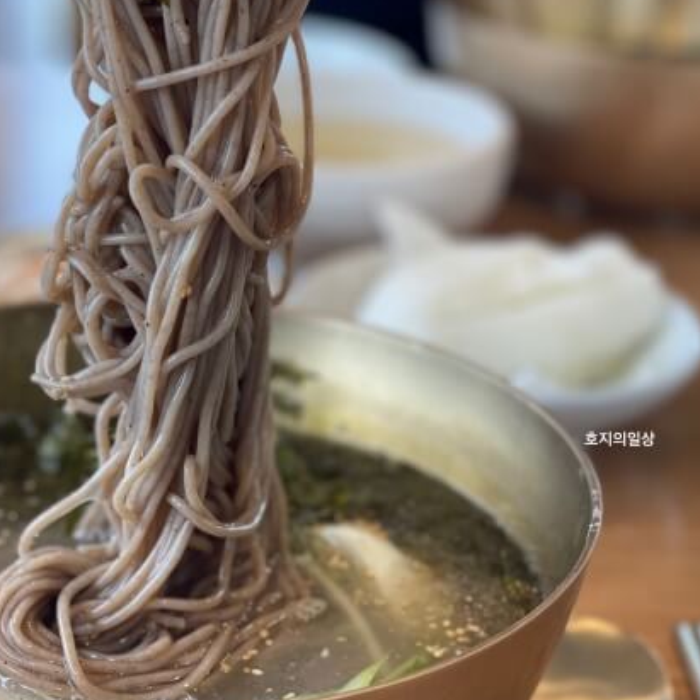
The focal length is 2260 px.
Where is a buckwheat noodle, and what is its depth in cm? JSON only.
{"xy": [166, 276], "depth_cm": 48.1}
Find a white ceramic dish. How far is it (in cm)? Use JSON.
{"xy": [556, 399], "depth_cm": 63.3}
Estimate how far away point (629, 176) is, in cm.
84.1
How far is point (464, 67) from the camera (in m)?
0.907
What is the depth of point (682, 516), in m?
0.636
